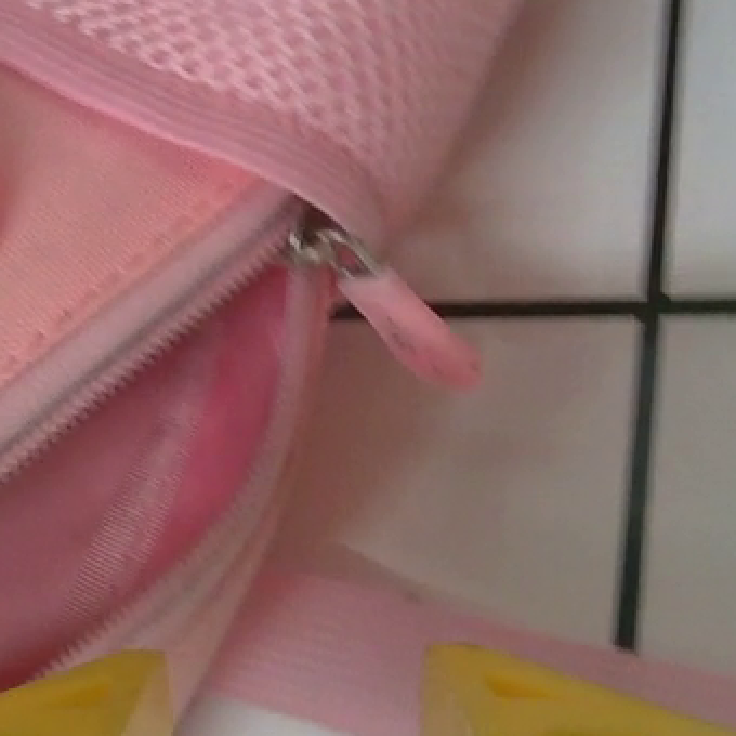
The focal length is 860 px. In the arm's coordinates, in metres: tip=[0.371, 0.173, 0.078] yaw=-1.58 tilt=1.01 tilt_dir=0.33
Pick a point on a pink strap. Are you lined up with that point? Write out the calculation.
Pink strap: pixel (321, 661)
Where the gripper would land if lowered straight down: (479, 728)
Offset right in the image ≈ -0.029 m
Offset up in the image ≈ 0.013 m
Image right, in the arm's axes = (cos(yaw), sin(yaw)) = (cos(-1.58), sin(-1.58)) = (-0.009, -1.000)
Image up, in the arm's axes = (-sin(yaw), cos(yaw)) = (1.000, -0.009)
Move = offset right * image right + offset up * image up = -0.029 * (-0.009, -1.000) + 0.013 * (1.000, -0.009) = (0.013, 0.029) m
New position = tip + move = (0.371, 0.173) + (0.013, 0.029) = (0.384, 0.202) m
Distance to move = sqrt(0.013^2 + 0.029^2) = 0.032 m
Lined up (within 0.02 m)? 0.032 >= 0.02, so no
